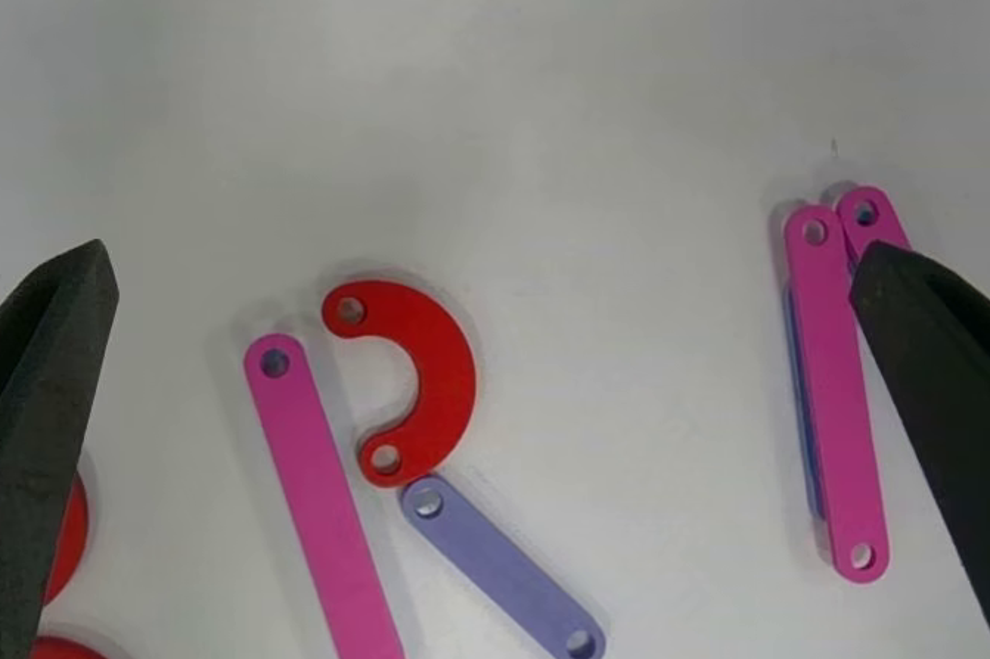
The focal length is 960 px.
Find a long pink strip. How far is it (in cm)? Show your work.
Position in the image: (816, 242)
Opposite edges: (809, 205), (861, 582)
Span in pixels = sqrt((861 - 809)^2 + (582 - 205)^2) = 381 px
Physical span: about 13.1 cm
Distance = focal length * physical span / span in pixels = 960 * 13.1 / 381 = 33.0 cm
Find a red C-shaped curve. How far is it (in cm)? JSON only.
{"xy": [371, 308], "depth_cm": 31.6}
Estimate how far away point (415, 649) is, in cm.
31.8
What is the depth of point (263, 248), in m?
0.32
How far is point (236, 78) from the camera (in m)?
0.32
